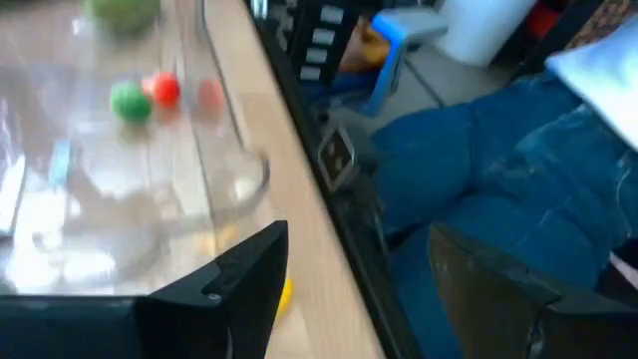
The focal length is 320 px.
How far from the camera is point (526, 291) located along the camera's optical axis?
6.2 cm

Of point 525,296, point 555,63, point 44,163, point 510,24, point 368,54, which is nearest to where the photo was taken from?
point 525,296

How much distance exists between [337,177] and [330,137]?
3.6 cm

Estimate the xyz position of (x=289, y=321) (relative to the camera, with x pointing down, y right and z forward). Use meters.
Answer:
(0.091, -0.021, 0.212)

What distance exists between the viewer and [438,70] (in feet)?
8.824

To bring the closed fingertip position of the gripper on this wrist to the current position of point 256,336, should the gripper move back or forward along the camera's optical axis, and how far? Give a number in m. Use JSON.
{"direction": "back", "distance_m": 0.033}

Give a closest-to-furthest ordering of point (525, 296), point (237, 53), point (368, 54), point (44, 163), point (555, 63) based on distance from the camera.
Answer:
point (525, 296), point (44, 163), point (237, 53), point (555, 63), point (368, 54)

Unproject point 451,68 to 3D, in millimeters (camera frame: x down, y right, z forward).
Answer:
(-1016, 1142, 2836)

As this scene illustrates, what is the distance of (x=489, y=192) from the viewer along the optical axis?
0.500 m

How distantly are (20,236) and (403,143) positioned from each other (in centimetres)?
46.8

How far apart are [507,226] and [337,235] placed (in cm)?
29.5

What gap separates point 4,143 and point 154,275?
0.482 ft

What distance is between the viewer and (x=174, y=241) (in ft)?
0.718

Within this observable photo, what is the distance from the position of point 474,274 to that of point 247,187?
0.713 feet

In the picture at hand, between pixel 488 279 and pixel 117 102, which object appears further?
pixel 117 102

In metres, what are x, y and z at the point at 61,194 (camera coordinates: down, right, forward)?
(0.008, -0.174, 0.213)

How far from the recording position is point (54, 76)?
0.277 meters

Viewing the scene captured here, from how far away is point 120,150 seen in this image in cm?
25.1

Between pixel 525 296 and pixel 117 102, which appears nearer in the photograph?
pixel 525 296

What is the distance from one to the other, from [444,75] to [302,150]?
2.714 metres

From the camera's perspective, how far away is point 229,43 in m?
0.404

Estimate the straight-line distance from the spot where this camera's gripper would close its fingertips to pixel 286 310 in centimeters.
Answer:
12.9

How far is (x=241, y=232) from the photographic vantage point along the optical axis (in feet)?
0.790

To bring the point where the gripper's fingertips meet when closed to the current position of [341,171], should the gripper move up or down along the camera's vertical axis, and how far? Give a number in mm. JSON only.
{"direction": "up", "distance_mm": 29}

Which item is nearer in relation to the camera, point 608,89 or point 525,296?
point 525,296

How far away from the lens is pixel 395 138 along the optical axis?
533 mm

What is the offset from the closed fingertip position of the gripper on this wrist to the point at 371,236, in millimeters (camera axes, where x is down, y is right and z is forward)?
(25, 30, 156)
